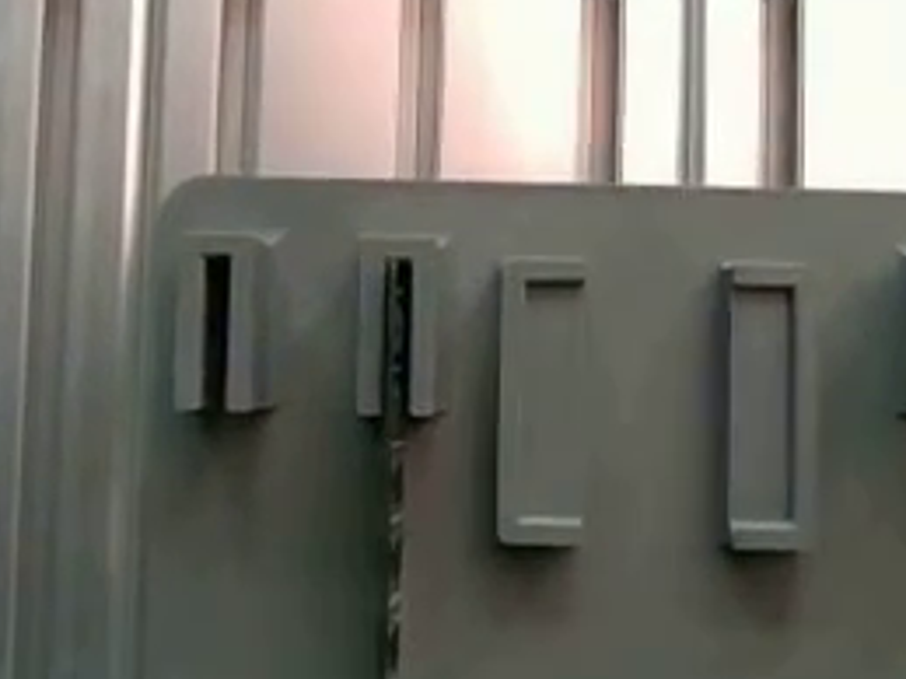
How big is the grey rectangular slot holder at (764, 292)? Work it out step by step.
Actual size ≈ 5.8 cm
Edges: (769, 264), (769, 551)
Size in pixels = 551 - 264 = 287 px
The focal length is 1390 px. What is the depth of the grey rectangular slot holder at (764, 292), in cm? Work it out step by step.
Depth = focal length * actual size / size in pixels = 1390 * 5.8 / 287 = 28.1 cm
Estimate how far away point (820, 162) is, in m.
0.303
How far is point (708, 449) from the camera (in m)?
0.293
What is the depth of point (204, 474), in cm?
29.4
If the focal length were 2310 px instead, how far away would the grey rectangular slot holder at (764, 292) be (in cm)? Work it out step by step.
Depth = focal length * actual size / size in pixels = 2310 * 5.8 / 287 = 46.7 cm
